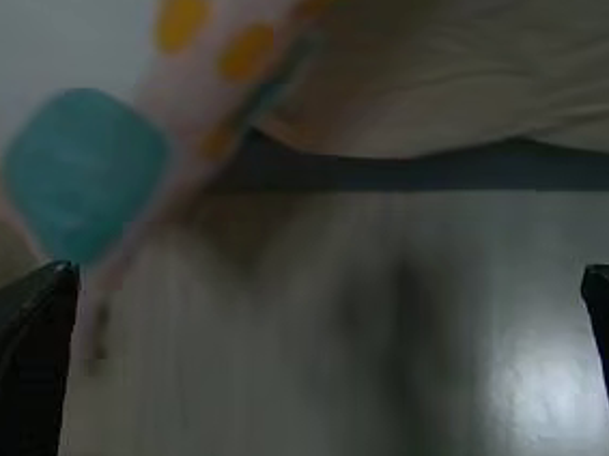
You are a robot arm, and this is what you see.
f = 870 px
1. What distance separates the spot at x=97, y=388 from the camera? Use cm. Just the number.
76.6
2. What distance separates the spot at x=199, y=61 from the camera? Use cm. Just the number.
22.5
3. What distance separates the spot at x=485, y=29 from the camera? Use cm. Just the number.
38.9
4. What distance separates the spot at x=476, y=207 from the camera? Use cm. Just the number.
70.0
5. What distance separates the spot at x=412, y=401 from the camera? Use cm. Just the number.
69.6
